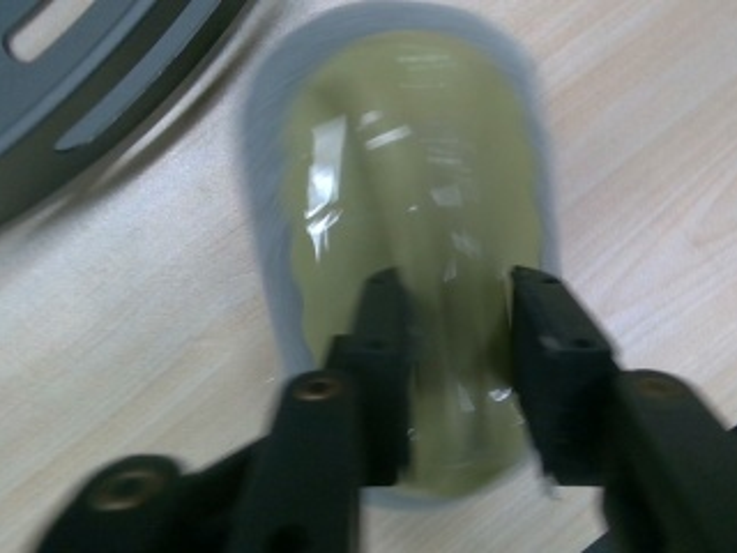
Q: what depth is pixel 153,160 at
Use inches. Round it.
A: 6 in
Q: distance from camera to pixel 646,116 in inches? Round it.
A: 6 in
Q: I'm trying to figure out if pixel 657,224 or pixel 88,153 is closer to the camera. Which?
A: Pixel 88,153
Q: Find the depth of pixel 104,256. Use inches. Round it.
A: 6 in
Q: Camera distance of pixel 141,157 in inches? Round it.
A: 6 in
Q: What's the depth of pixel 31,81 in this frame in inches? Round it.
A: 5 in
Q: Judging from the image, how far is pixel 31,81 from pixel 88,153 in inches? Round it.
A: 1 in
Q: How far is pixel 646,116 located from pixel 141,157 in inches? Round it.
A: 6 in
